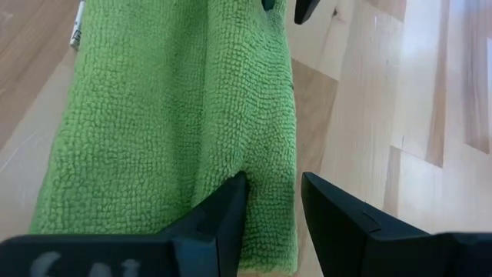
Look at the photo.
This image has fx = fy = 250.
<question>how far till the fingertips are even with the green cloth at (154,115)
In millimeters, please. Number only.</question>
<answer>18</answer>
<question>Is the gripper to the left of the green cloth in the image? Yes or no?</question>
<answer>no</answer>
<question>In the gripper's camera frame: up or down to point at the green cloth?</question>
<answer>up</answer>
